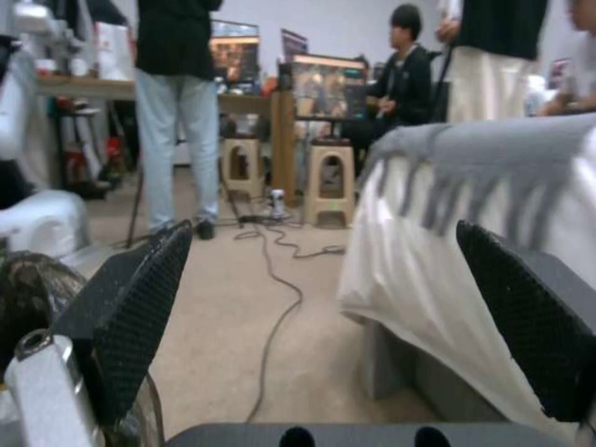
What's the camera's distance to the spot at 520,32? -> 3.5 feet.
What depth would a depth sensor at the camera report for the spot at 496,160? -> 1.4 feet.
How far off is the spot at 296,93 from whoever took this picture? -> 6.5 feet.
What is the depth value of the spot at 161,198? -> 5.3 feet.
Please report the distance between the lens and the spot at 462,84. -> 3.8 feet.
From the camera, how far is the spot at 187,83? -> 5.4 feet.
